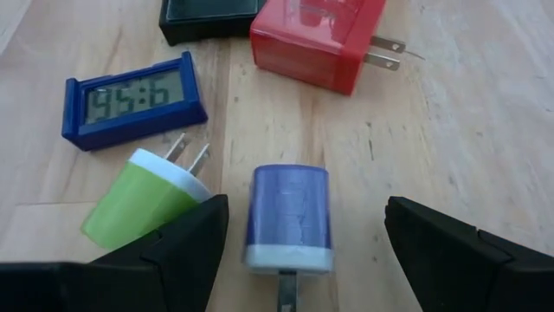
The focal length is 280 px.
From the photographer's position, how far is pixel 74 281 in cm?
3.7

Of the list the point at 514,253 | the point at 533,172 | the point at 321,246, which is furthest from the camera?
the point at 533,172

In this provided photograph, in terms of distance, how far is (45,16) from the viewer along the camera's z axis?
17.6cm

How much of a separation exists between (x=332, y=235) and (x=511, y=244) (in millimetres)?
57

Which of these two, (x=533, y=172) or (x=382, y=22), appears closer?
(x=533, y=172)

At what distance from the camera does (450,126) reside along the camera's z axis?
13.1cm

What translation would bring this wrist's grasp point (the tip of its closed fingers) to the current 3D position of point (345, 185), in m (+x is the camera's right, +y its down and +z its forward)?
(0.019, -0.007, 0.010)

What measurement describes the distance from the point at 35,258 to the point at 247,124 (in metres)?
0.104

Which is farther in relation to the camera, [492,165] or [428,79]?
[428,79]

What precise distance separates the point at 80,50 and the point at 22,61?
0.032 metres

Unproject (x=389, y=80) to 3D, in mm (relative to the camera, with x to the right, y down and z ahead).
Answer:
(58, -40, 145)

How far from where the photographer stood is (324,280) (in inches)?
4.03

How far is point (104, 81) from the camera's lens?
0.134m

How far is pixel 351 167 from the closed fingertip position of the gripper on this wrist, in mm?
30

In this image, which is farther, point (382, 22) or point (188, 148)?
point (382, 22)

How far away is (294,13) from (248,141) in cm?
6.5

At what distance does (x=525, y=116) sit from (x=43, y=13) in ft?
0.929

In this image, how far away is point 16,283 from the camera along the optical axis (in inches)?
1.36

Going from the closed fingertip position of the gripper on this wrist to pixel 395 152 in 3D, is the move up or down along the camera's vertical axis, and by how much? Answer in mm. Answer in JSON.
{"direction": "up", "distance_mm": 21}

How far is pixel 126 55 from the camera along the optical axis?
16.0 cm

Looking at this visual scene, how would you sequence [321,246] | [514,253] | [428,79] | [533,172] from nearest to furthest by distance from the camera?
[514,253]
[321,246]
[533,172]
[428,79]

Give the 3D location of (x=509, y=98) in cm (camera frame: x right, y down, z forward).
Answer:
(11.5, -2.9, 13.7)

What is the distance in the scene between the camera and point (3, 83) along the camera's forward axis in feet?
0.503

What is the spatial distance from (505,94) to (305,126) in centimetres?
10.2

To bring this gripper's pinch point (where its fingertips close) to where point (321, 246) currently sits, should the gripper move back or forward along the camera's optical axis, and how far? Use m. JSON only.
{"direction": "back", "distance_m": 0.025}

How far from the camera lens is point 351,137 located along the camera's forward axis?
130 mm

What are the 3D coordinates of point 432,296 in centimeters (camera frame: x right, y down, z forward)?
(4.3, 3.9, 7.7)
